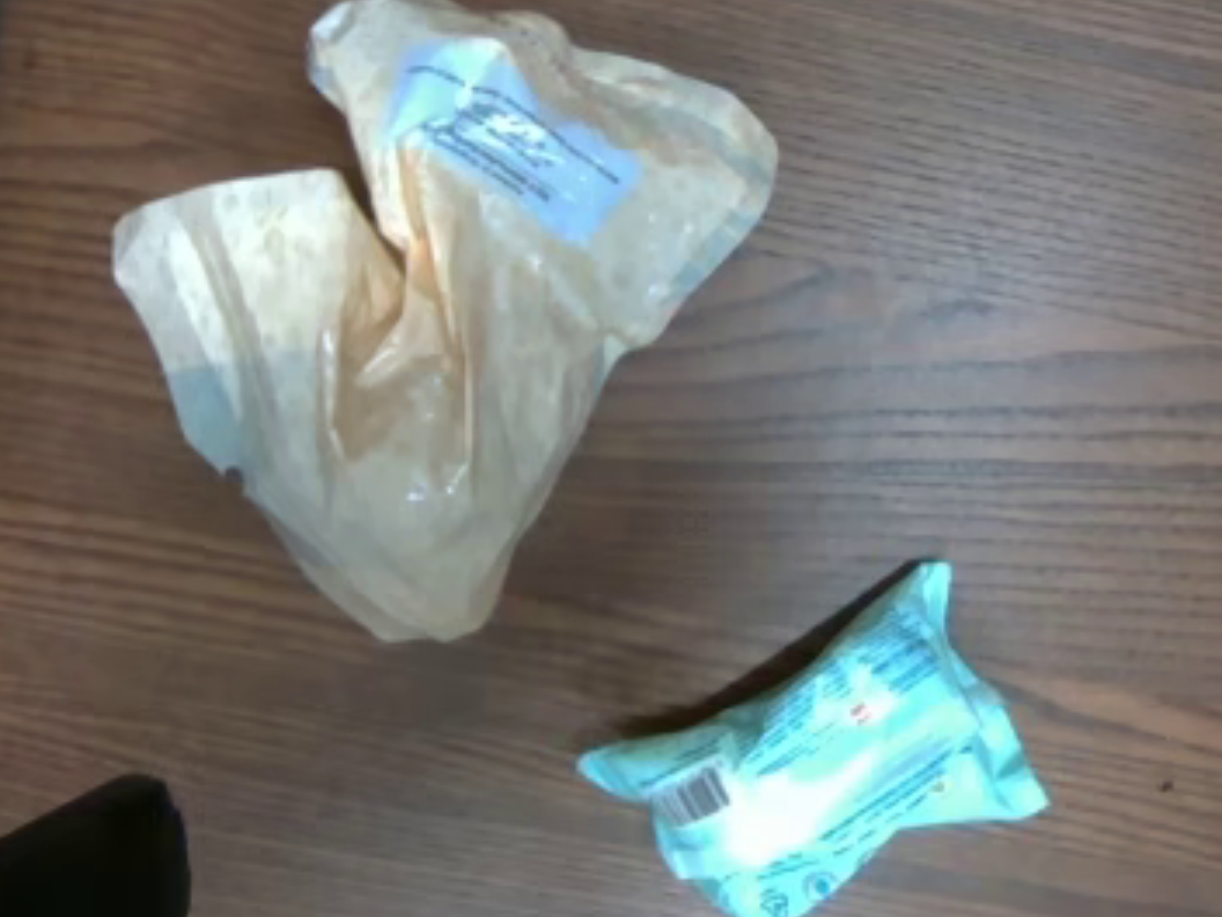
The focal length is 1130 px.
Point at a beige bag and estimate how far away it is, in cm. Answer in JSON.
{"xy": [387, 356], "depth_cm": 30.7}
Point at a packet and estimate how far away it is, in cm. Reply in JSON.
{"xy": [873, 752], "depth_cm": 34.0}
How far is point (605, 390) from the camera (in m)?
0.369
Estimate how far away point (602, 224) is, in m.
0.325
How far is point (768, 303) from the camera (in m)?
0.370
